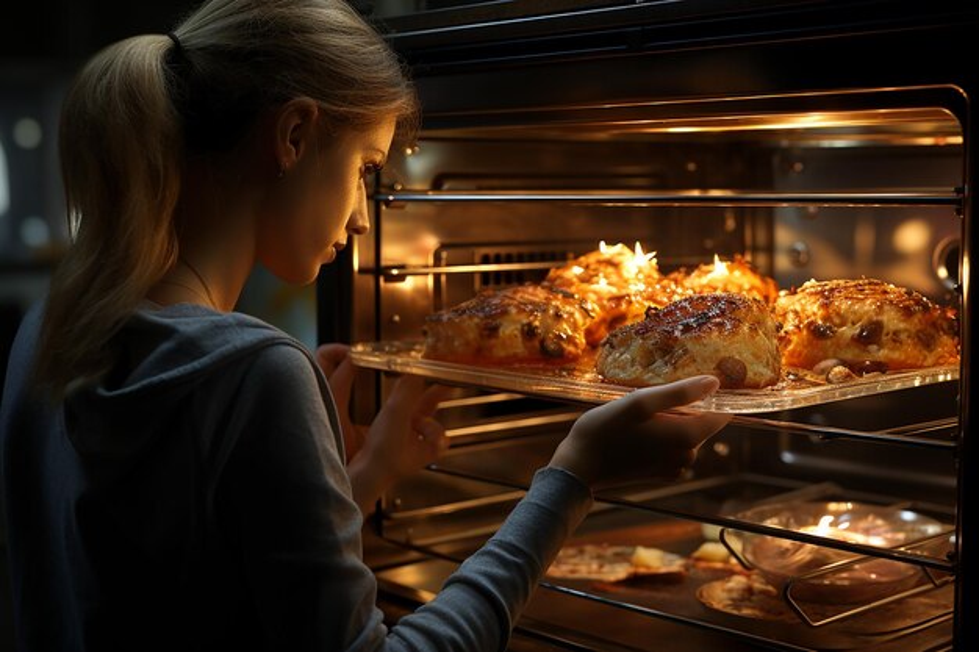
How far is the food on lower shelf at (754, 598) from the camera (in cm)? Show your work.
Opposite edges: (696, 596), (790, 609)
Actual size ≈ 12.0 cm
Size in pixels = √((790 - 696)² + (609 - 596)²) = 95 px
Focal length ≈ 1300 px
Distance from the camera = focal length × actual size / size in pixels = 1300 × 12.0 / 95 = 164.2 cm
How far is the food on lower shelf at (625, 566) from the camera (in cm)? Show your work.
Opposite edges: (551, 564), (687, 563)
Actual size ≈ 18.9 cm
Size in pixels = √((687 - 551)² + (564 - 563)²) = 136 px
Distance from the camera = focal length × actual size / size in pixels = 1300 × 18.9 / 136 = 180.7 cm
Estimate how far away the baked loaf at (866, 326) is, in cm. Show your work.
Opposite edges: (778, 326), (958, 326)
Actual size ≈ 22.3 cm
Size in pixels = 958 - 778 = 180 px
Distance from the camera = focal length × actual size / size in pixels = 1300 × 22.3 / 180 = 161.1 cm
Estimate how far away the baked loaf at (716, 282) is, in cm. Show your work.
Opposite edges: (667, 276), (778, 288)
Actual size ≈ 16.0 cm
Size in pixels = √((778 - 667)² + (288 - 276)²) = 112 px
Distance from the camera = focal length × actual size / size in pixels = 1300 × 16.0 / 112 = 185.7 cm
